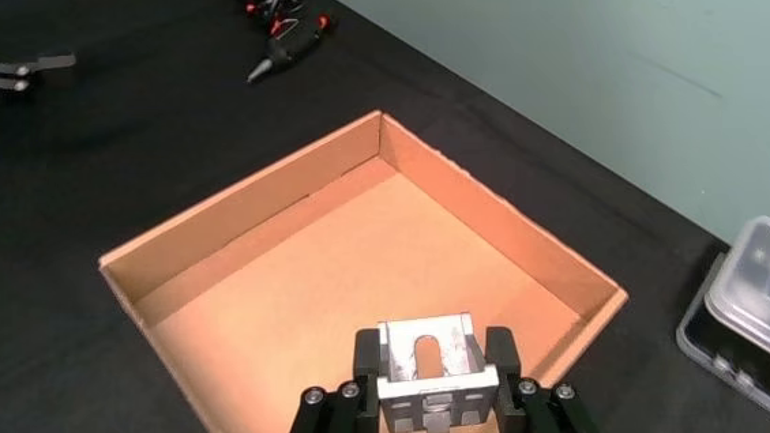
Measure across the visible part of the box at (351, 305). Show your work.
Physical size ≈ 21.1 cm
Edge pixels: (186, 393), (522, 215)
Size in the image = √((522 − 186)² + (393 − 215)²) = 380 px
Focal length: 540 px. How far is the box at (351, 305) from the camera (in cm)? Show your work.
Distance = focal length × physical size / size in the image = 540 × 21.1 / 380 = 30.0 cm
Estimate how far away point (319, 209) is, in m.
0.37
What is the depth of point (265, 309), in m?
0.31
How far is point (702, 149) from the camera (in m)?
0.64
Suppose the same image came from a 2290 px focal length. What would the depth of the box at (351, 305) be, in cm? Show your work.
Distance = focal length × physical size / size in the image = 2290 × 21.1 / 380 = 127.2 cm
